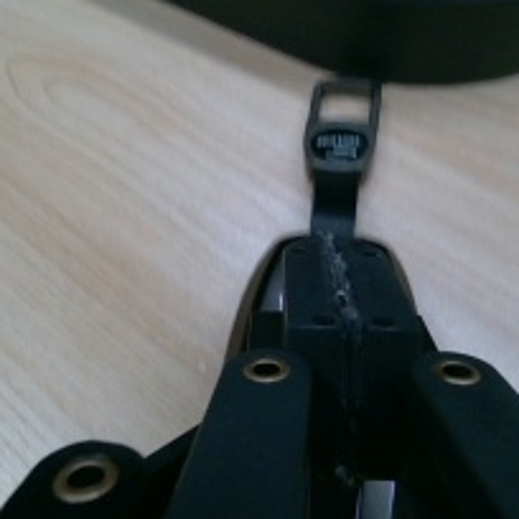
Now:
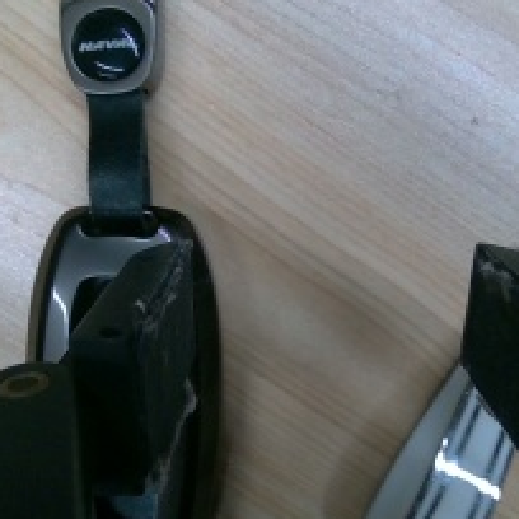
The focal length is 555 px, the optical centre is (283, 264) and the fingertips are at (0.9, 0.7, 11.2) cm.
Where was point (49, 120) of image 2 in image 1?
[277, 200]
